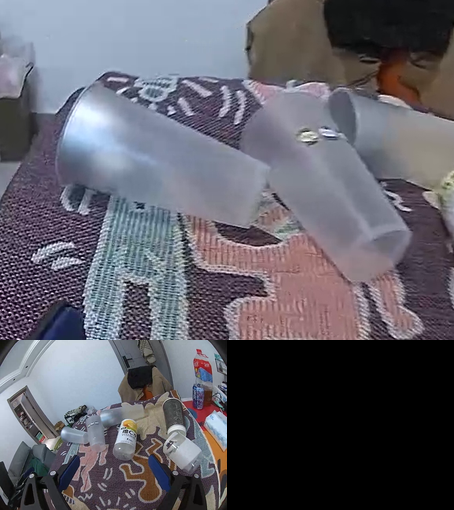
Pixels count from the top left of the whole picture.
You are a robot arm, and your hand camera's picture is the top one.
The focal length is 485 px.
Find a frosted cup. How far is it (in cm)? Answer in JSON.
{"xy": [158, 164], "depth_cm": 34.6}
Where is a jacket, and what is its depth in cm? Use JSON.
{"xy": [386, 34], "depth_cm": 98.4}
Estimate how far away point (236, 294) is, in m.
0.316
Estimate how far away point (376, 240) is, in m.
0.318
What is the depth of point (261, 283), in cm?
32.7
